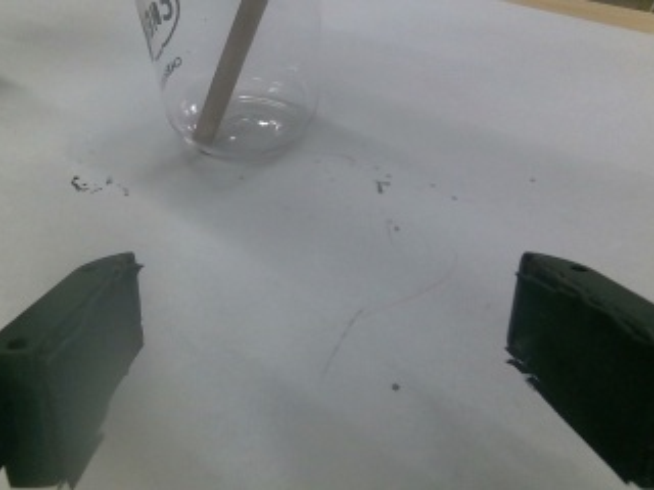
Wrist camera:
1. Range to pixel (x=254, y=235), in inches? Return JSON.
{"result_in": 6.5}
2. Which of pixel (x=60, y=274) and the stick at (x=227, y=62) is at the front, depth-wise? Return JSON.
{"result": "pixel (x=60, y=274)"}
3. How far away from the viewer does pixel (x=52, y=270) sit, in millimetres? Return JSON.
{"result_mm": 151}
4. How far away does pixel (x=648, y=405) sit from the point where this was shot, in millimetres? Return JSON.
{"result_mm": 66}
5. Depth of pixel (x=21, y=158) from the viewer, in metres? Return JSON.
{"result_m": 0.195}
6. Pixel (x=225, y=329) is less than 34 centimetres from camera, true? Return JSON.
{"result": true}
